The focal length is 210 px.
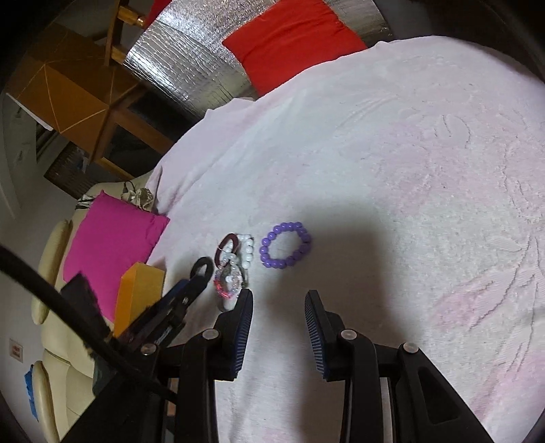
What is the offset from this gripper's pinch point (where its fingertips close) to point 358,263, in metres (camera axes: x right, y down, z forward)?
(0.064, -0.018, 0.028)

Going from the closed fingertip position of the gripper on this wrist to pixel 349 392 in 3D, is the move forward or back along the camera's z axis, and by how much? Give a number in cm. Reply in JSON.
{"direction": "back", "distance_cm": 7.6}

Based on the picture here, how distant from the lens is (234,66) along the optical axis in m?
0.645

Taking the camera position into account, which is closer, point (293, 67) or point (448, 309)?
point (448, 309)

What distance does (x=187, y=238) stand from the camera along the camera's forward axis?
381 millimetres

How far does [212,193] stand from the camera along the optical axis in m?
0.395

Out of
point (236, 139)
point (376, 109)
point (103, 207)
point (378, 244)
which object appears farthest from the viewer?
point (103, 207)

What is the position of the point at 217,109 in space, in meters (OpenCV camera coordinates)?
(-0.175, -0.392, 0.522)

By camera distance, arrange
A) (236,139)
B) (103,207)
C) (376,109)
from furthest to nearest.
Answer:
(103,207)
(236,139)
(376,109)

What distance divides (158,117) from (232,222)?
2.811 ft

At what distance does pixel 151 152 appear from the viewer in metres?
0.811

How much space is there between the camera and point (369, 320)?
13.2 cm

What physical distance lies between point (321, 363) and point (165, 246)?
1.563ft

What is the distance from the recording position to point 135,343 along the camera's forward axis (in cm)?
13.9

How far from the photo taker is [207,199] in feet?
1.299

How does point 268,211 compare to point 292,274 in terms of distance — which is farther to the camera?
point 268,211

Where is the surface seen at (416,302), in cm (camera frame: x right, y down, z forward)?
(9.6, 4.3, 11.5)

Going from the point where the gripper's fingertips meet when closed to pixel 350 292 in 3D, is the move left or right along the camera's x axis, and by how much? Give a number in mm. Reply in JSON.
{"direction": "right", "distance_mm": 56}

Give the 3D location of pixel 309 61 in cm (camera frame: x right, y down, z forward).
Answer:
(10.1, -53.2, 44.8)

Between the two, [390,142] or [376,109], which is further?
[376,109]

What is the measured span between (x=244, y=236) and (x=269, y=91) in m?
0.542

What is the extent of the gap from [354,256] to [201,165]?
0.484 metres

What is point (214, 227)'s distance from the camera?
1.076 feet

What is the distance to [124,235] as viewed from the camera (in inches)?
19.74

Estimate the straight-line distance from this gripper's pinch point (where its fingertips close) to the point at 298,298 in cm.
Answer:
5.5

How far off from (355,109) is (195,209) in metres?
0.360

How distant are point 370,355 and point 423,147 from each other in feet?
0.636
